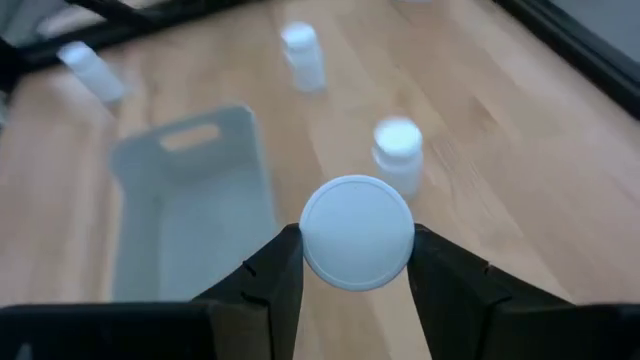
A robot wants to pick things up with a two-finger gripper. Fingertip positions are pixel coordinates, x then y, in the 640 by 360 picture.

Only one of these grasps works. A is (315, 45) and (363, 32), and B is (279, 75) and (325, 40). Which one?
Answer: B

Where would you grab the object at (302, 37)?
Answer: [[279, 64], [328, 51]]

